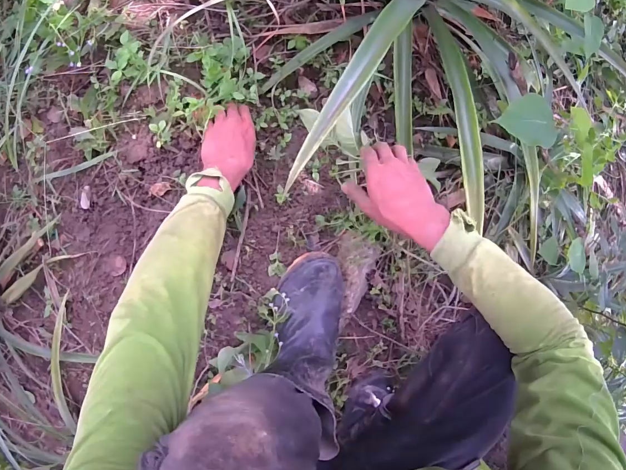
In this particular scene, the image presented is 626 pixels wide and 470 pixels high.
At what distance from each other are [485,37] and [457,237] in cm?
40.5

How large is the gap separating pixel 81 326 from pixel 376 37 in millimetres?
709

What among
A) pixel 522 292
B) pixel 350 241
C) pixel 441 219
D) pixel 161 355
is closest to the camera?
pixel 161 355

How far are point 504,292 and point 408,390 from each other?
0.782 ft

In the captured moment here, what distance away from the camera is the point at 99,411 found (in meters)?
0.22

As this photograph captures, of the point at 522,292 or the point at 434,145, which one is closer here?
the point at 522,292

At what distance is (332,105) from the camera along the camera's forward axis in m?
0.36

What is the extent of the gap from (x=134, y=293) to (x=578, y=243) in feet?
2.51

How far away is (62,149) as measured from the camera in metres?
0.51

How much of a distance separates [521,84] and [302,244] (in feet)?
1.60

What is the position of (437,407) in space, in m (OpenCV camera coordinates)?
(0.171, 0.240, 0.401)

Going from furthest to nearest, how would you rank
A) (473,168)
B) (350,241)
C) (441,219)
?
(350,241) > (473,168) > (441,219)

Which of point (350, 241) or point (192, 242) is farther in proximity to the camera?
point (350, 241)

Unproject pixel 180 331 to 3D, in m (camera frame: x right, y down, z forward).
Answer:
(-0.137, 0.106, 0.331)

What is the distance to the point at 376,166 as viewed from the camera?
431 millimetres

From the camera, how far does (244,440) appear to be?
195 millimetres

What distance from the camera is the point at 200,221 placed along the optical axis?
16.20 inches

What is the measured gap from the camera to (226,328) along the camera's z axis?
583mm

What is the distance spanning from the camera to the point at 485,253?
35.5 centimetres

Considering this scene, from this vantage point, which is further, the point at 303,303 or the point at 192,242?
the point at 303,303

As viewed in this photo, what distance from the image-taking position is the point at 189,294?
362 mm

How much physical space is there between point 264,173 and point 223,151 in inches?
4.21

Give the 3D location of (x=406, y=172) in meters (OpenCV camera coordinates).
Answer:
(0.121, -0.077, 0.420)
